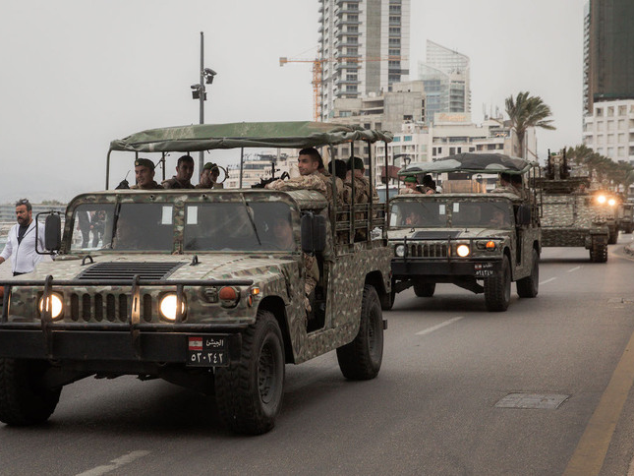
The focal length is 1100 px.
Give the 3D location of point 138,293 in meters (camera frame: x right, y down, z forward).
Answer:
(-1.19, 0.37, 7.35)

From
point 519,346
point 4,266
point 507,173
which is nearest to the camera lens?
point 519,346

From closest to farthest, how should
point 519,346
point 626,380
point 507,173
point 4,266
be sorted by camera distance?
point 626,380 < point 519,346 < point 507,173 < point 4,266

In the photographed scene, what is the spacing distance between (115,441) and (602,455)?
3.22 m

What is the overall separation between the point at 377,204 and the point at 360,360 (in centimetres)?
180

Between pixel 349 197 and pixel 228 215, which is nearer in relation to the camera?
pixel 228 215

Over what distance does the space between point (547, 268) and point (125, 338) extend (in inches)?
1005

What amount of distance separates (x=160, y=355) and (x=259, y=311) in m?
0.83

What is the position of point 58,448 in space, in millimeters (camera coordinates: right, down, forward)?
(-1701, 1387, 7250)

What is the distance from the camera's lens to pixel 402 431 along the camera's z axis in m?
7.87

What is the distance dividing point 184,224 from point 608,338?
6.87 metres

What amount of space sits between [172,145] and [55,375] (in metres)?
2.92

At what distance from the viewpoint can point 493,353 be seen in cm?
1239

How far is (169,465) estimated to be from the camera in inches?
265

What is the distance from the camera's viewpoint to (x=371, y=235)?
10878 mm

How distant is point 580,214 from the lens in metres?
34.8

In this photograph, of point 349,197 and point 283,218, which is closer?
point 283,218

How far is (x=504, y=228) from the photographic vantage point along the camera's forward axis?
61.1 feet

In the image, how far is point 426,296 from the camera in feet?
69.5

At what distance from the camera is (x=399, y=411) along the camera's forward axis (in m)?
8.70

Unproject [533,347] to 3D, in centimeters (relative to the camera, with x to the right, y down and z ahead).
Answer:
(252, 128, 1287)

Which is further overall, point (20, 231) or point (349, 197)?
point (20, 231)

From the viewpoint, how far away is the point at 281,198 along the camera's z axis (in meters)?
8.72
